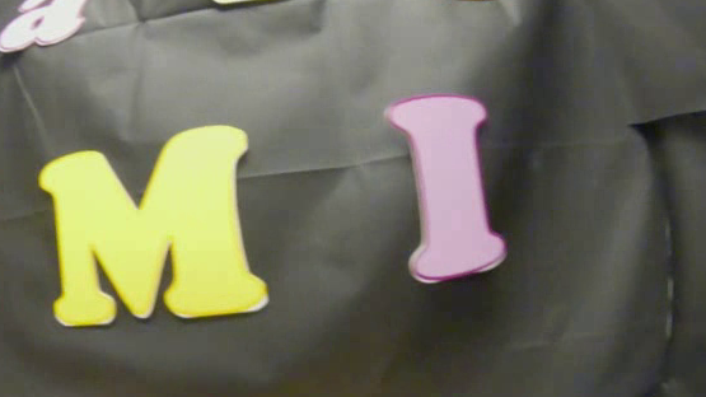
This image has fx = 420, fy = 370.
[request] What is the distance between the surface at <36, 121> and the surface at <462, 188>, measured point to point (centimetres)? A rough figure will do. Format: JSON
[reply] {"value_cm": 76}
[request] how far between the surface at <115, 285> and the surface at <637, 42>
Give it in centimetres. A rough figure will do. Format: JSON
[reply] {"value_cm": 113}
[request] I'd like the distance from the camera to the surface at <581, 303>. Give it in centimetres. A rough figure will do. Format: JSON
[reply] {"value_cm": 67}
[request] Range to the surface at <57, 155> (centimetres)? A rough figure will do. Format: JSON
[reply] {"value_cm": 57}
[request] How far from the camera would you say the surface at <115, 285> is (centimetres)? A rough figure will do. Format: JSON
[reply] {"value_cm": 55}
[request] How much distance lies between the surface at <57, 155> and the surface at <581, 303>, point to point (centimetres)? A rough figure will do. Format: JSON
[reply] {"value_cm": 100}
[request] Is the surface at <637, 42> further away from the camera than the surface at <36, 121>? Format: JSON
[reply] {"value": true}
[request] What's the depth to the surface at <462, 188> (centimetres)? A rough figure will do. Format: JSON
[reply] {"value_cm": 63}
